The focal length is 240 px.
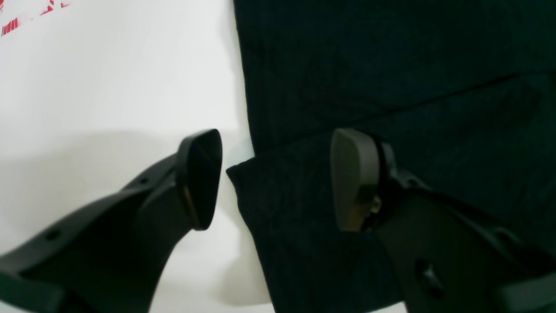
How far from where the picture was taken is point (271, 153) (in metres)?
0.167

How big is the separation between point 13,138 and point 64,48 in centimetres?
8.7

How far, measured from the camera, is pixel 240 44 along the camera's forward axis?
156 mm

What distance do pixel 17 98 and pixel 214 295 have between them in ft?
0.718

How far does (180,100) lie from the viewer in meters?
0.167

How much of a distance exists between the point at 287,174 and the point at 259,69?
0.075m

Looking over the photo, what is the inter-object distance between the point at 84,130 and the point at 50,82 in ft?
0.139

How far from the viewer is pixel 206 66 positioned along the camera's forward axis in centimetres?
16.1

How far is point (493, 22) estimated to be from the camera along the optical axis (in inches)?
5.81

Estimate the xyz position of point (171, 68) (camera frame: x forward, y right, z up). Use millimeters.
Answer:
(163, -77, 63)

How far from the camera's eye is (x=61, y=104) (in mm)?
176

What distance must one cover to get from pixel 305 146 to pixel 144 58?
128 mm

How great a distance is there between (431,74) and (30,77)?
0.290 metres

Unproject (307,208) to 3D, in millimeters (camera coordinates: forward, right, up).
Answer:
(173, 18, -36)

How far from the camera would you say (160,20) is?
158mm

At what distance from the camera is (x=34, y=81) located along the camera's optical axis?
174mm

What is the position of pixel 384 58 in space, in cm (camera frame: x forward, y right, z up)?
(15.5, 6.7, 6.6)

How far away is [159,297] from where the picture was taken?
20.1 centimetres
